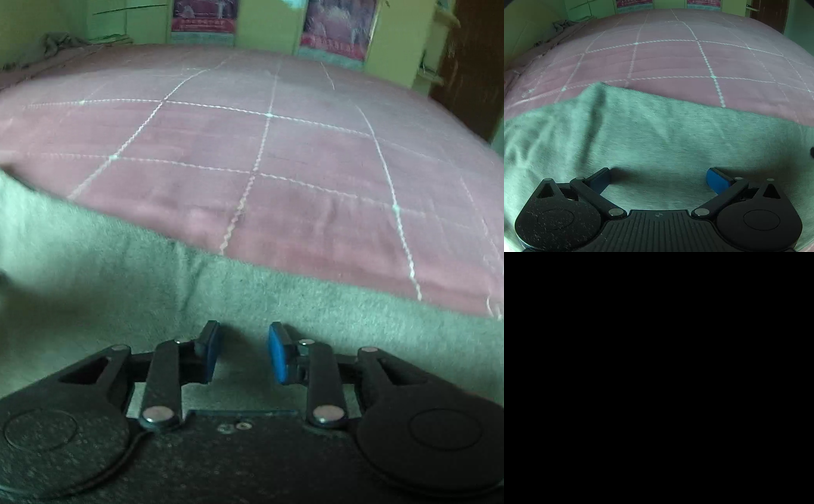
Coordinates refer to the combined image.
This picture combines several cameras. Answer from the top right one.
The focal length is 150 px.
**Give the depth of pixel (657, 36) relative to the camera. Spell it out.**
Thirty-eight centimetres.

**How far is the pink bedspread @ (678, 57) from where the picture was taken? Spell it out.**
Twenty-nine centimetres.

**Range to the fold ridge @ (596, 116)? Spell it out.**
Nineteen centimetres.

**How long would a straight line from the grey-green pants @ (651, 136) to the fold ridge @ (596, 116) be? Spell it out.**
Eight centimetres.

